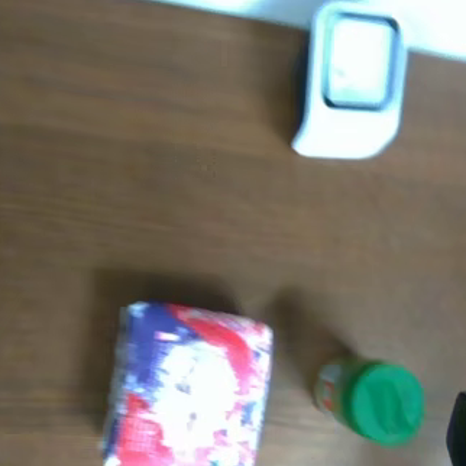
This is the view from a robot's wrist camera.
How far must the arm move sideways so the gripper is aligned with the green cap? Right by 14 cm.
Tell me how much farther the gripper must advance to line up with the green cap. About 23 cm.
